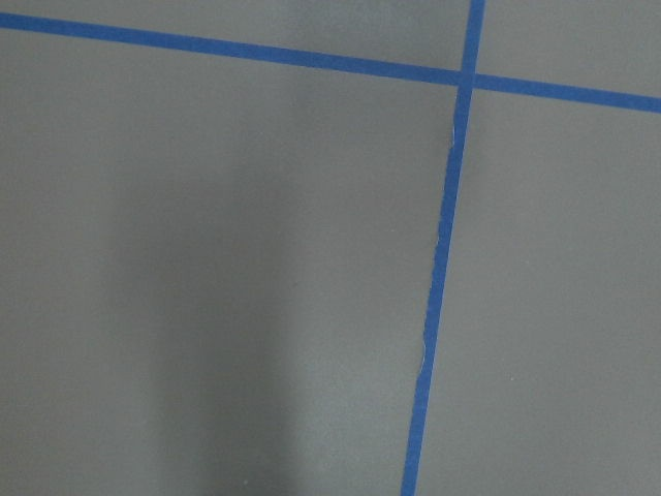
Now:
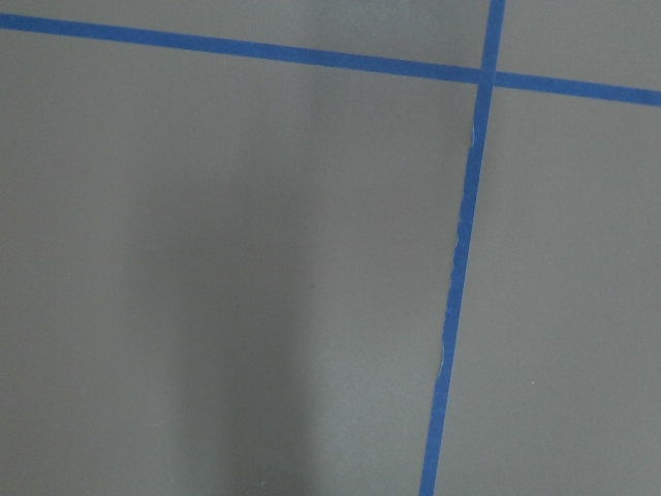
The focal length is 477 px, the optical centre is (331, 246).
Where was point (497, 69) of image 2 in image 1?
[476, 72]
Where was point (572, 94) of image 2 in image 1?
[549, 97]
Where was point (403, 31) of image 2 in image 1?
[384, 33]
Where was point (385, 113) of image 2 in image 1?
[367, 113]
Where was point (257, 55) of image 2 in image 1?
[240, 55]
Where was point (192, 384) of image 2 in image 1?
[175, 384]
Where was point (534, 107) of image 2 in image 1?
[512, 109]
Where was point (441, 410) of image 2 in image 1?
[422, 407]
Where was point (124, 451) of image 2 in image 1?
[105, 451]
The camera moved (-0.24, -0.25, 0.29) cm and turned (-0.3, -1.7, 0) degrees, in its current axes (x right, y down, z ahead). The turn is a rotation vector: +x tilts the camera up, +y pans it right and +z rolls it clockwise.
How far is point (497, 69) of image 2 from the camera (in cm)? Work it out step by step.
In image 1: (476, 72)
Lens distortion: small
Without the rotation = (476, 72) rotated by (0.3, 1.7, 0) degrees = (492, 67)
Parallax in x = 492 - 497 = -5 px, too small to triangulate
Depth by eye ~ 31.7 cm
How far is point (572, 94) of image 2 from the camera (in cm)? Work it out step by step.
In image 1: (549, 97)
Lens distortion: small
Without the rotation = (549, 97) rotated by (0.3, 1.7, 0) degrees = (567, 92)
Parallax in x = 567 - 572 = -5 px, too small to triangulate
Depth by eye ~ 31.7 cm
